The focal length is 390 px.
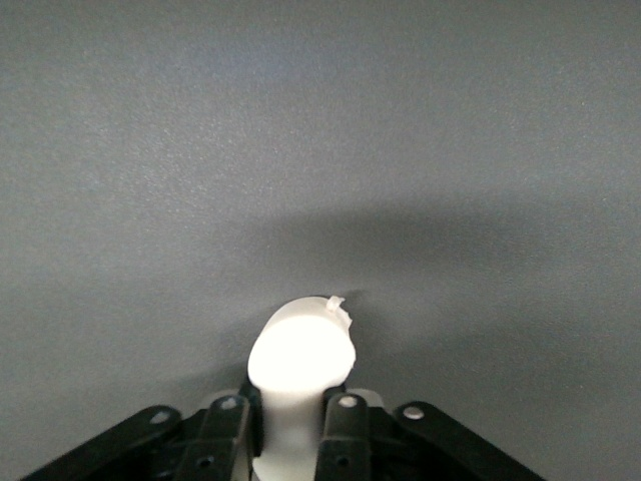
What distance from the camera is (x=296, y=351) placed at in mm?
125

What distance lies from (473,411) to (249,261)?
0.369ft

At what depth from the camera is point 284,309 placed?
0.147 meters

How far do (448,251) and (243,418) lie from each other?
0.097 m

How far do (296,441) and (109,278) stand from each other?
0.096 metres

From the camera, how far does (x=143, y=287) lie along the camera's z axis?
15.5 cm

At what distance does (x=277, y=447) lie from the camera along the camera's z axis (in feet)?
0.417

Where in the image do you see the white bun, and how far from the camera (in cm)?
(301, 351), 12.5 cm

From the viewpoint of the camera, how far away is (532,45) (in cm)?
14.6

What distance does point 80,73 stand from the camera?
0.145 meters

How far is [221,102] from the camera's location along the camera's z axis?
0.482 feet

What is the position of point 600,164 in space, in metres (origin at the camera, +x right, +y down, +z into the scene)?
(0.109, -0.031, 0.151)

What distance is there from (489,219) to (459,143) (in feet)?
0.106

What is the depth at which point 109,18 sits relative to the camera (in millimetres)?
143

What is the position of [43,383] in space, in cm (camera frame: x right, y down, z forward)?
(-11.6, 5.7, 15.9)
